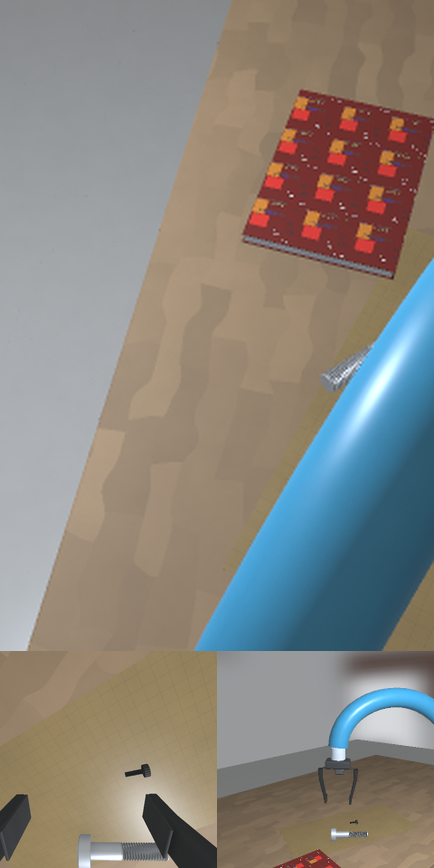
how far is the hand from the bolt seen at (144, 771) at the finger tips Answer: ~8.6 cm
